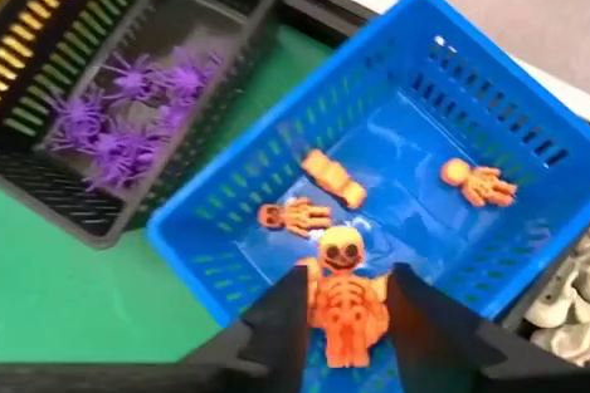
### To centre the blue bin at x=472, y=150 in a zoomed-in view, which direction should the view window pan, right or left?
1: left
2: right
2: right

### If a marble started at the blue bin at x=472, y=150 and rolled straight toward the left edge of the photo, would it cross the photo's centre line?
1: no
2: yes
2: yes

